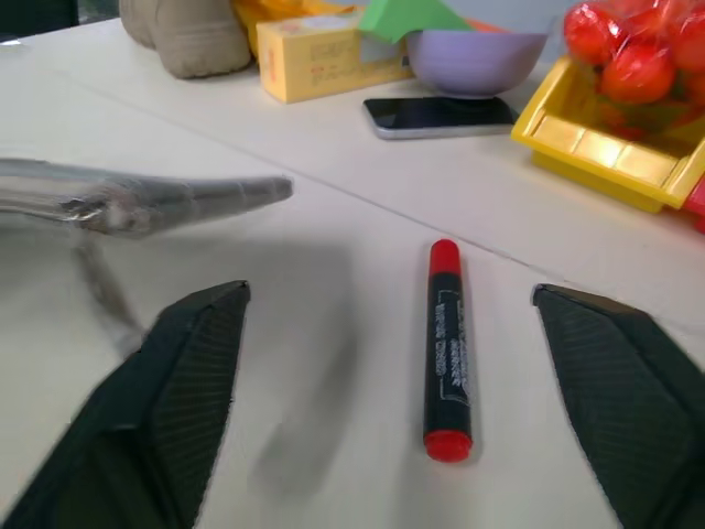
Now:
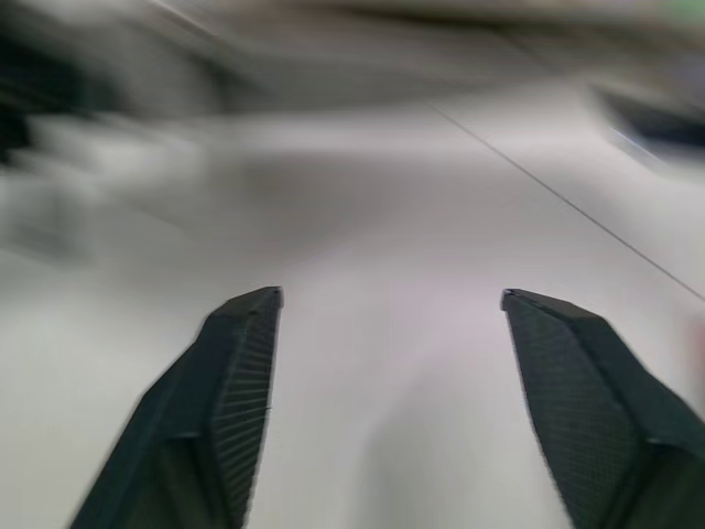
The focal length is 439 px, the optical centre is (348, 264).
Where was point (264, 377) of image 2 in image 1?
on the gripper
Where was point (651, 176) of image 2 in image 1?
[405, 164]
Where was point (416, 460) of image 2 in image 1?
hidden
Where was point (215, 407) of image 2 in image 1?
on the gripper
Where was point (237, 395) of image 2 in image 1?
on the gripper
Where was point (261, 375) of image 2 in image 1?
on the gripper
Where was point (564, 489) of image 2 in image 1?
on the gripper
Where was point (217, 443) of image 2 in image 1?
on the gripper
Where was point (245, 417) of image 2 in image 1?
on the gripper
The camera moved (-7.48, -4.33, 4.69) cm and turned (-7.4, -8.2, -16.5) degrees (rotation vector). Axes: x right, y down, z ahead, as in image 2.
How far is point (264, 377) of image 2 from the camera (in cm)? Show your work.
In image 1: it moves with the camera, so can't triangulate
Depth by eye ≈ 8.2 cm
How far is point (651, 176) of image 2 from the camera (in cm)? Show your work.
In image 1: (405, 164)
Lens distortion: small
Corrected for the turn = (405, 164) rotated by (7.4, 8.2, 16.5) degrees = (510, 130)
Disparity in x = 510 − 651 = -141 px
Pixels from centre = 510 − 348 = 162 px
Depth = (focal length × move right − pixels from centre × move ahead) / disparity = (439 × (-7.48) − 162 × 4.69) / (-141) = (-3283.72 − 759.78) / (-141) = -4043.5 / (-141) = 28.7 cm
